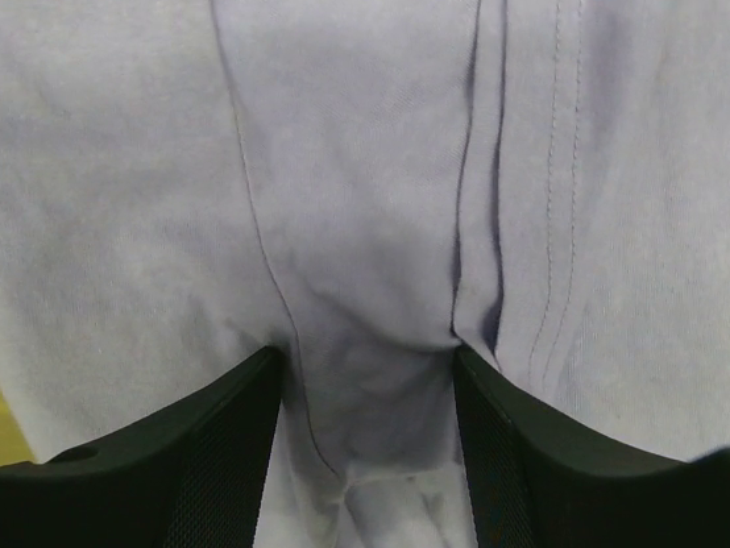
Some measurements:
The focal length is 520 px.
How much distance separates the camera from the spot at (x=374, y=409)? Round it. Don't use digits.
Six inches.
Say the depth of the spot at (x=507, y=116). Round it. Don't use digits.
Five inches.
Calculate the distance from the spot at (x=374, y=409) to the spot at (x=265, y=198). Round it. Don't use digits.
Three inches.
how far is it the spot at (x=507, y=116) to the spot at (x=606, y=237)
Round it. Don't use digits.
Two inches.
